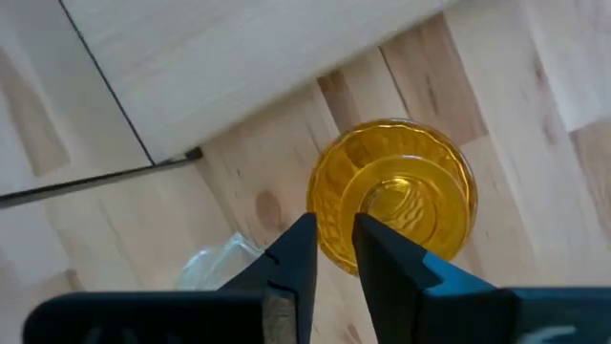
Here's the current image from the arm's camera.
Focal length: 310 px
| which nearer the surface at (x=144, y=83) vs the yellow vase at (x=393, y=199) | the yellow vase at (x=393, y=199) |
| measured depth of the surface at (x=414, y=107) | 201 millimetres |
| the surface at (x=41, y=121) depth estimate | 218 millimetres |
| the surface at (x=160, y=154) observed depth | 168 millimetres |
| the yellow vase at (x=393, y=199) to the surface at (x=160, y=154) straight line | 125 millimetres |
